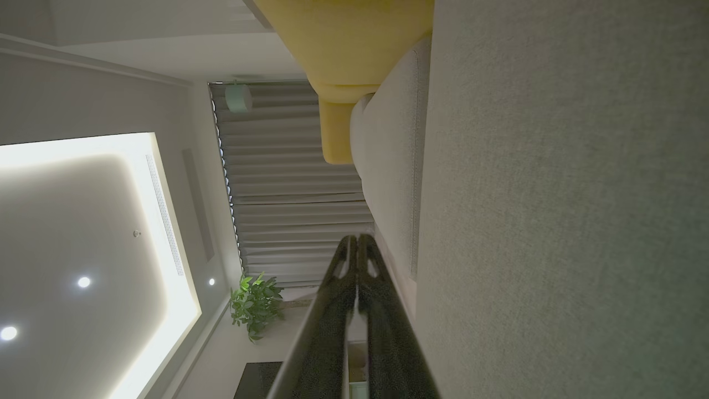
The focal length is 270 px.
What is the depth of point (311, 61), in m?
0.897
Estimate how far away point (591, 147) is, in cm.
12.0
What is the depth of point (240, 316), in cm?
337.5
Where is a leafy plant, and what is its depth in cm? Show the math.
Pixel: (255, 302)
Edge pixels: (255, 280), (257, 340)
Size in pixels = √((257 - 255)² + (340 - 280)²) = 60 px
Real size ≈ 72.7 cm
Distance = focal length × real size / size in pixels = 270 × 72.7 / 60 = 327.1 cm
